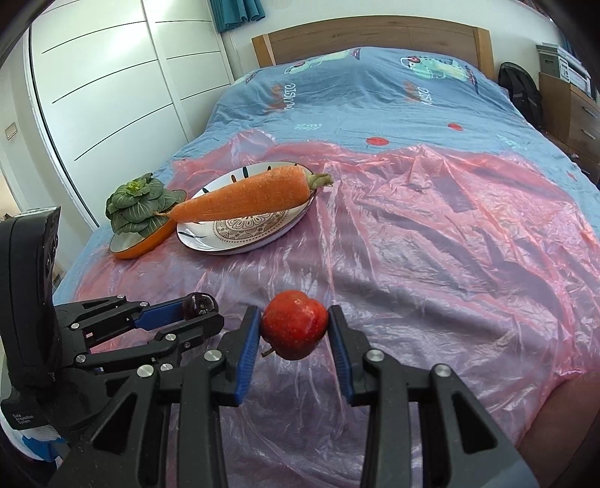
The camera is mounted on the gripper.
The camera sees the red apple at a depth of 0.102 meters.
The width of the red apple is 0.031 meters.
